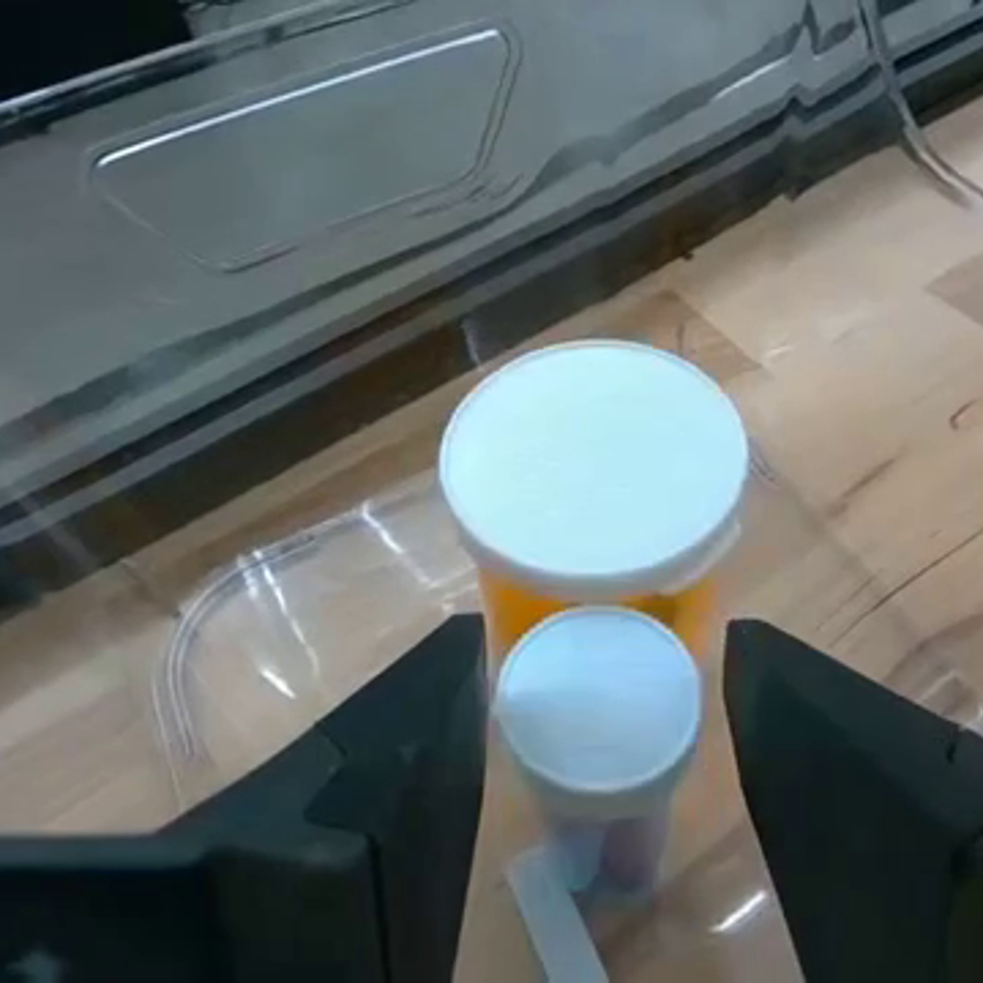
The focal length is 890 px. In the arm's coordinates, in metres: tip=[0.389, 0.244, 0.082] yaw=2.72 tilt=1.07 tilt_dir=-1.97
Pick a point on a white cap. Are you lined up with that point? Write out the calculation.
White cap: pixel (596, 487)
Going straight down, the gripper lands at: (610, 654)
Gap right in the image ≈ -0.002 m
Gap up in the image ≈ 0.026 m
Image right, in the arm's axes = (cos(yaw), sin(yaw)) = (cos(2.72), sin(2.72)) = (-0.912, 0.409)
Image up, in the arm's axes = (-sin(yaw), cos(yaw)) = (-0.409, -0.912)
Move = gap right × image right + gap up × image up = -0.002 × (-0.912, 0.409) + 0.026 × (-0.409, -0.912) = (-0.009, -0.025) m
New position = tip + move = (0.389, 0.244) + (-0.009, -0.025) = (0.380, 0.219) m
Length of the move = √((-0.009)² + (-0.025)²) = 0.027 m
Lined up (within 0.02 m)? 0.027 ≥ 0.02, so no
